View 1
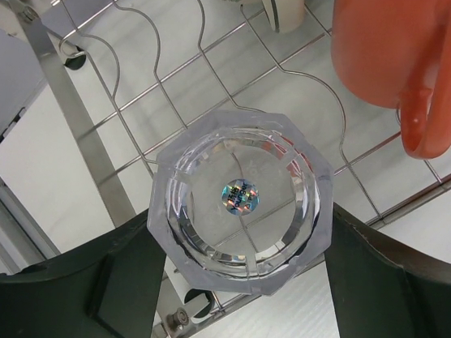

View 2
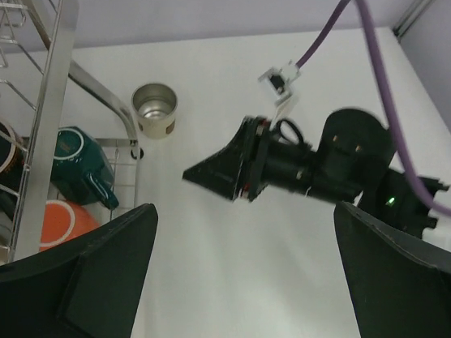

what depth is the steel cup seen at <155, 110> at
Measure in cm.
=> About 60.7 centimeters
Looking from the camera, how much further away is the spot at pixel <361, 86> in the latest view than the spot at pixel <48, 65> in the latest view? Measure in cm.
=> About 53.0 centimeters
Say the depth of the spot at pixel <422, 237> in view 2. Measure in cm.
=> About 28.5 centimeters
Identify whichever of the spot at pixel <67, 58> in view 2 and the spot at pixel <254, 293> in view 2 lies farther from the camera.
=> The spot at pixel <254, 293> in view 2
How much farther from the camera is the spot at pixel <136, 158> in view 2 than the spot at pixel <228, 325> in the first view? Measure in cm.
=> 34.3 centimeters
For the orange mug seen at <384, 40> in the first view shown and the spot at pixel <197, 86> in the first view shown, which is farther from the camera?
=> The spot at pixel <197, 86> in the first view shown
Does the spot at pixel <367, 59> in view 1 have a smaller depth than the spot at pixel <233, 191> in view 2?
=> Yes
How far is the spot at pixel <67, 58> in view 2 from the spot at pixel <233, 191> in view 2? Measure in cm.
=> About 20.9 centimeters
